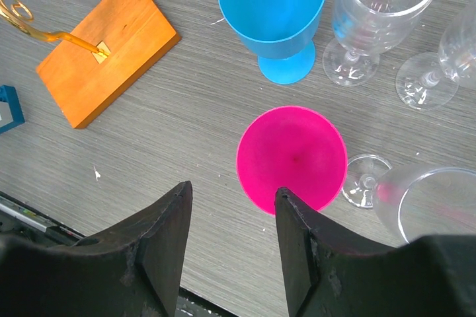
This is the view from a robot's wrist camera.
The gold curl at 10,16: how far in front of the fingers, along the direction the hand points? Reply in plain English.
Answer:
To be level with the gold curl at 10,16, the gripper must still advance 0.199 m.
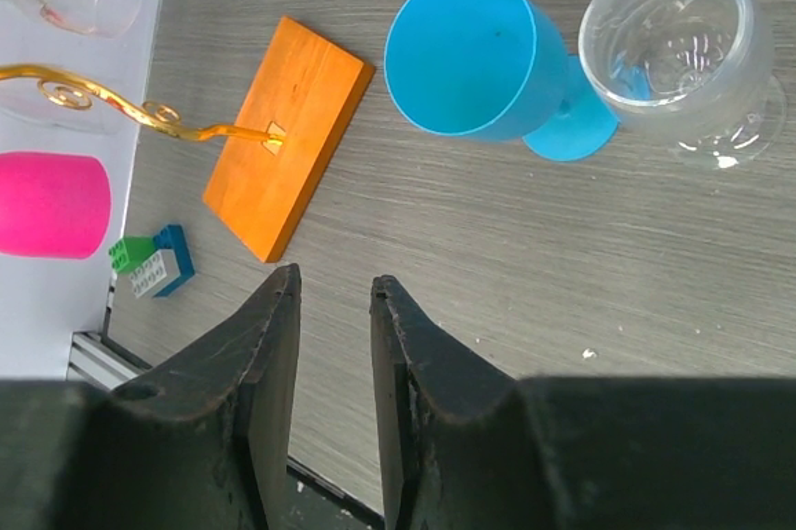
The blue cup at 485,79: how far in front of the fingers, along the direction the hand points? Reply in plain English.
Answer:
To be level with the blue cup at 485,79, the gripper must still advance 0.221 m.
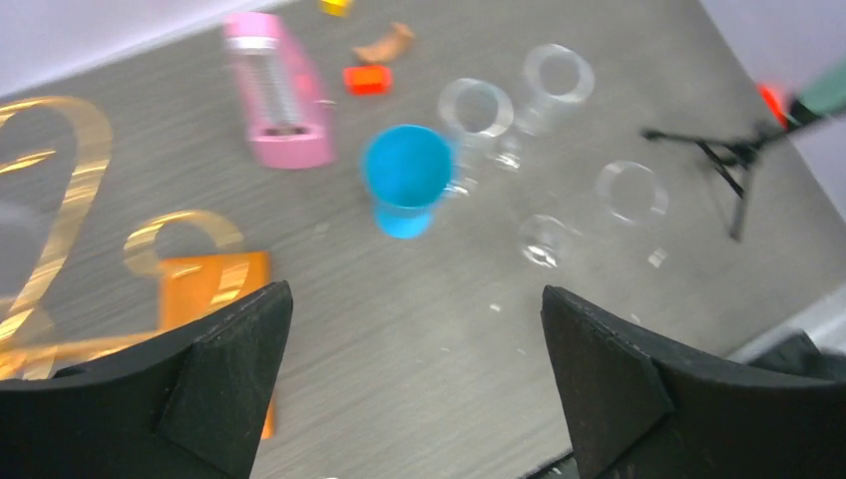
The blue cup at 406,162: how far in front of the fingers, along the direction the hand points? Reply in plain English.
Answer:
To be level with the blue cup at 406,162, the gripper must still advance 0.265 m.
